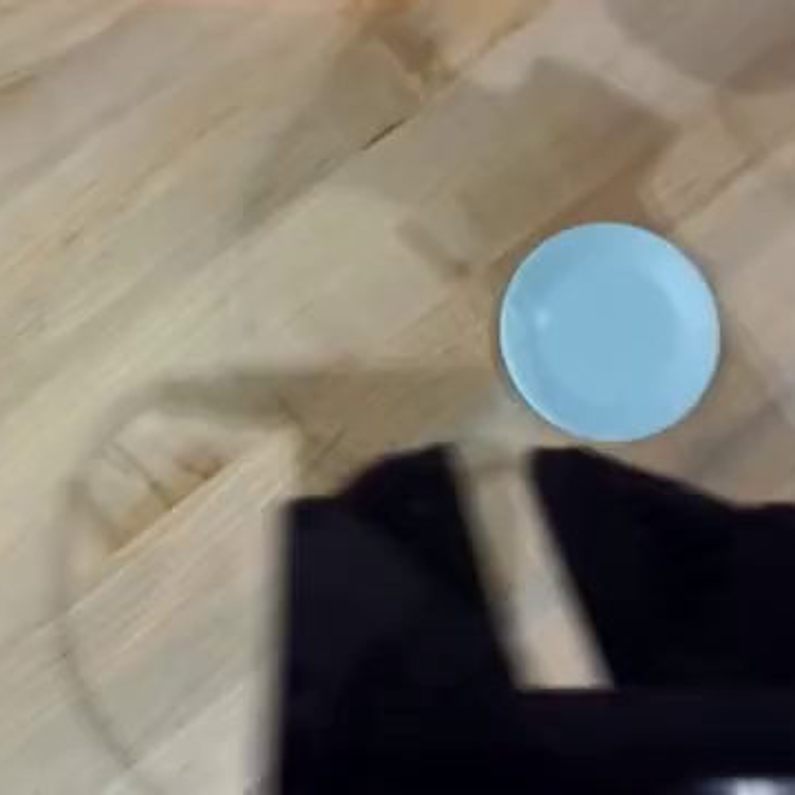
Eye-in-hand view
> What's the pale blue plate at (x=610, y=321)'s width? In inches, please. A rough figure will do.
around 5in
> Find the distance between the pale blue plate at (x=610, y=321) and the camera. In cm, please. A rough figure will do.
around 42cm
